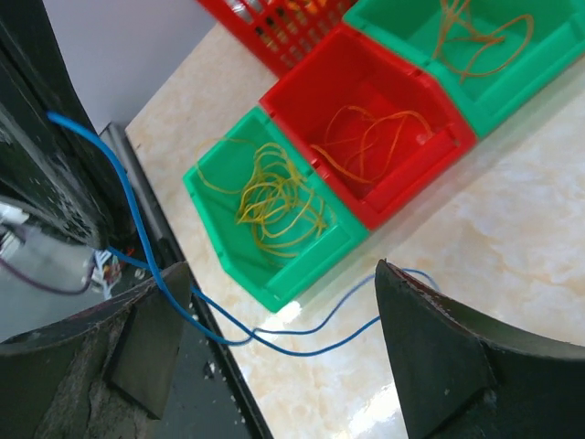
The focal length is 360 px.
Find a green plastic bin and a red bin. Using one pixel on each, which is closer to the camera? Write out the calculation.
Green plastic bin: at (275, 279), depth ≈ 33.5 cm
Red bin: at (350, 72), depth ≈ 40.2 cm
Compare the depths: 33.5 < 40.2
Answer: green plastic bin
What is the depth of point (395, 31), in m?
0.392
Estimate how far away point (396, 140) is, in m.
0.369
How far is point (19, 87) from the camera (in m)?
0.088
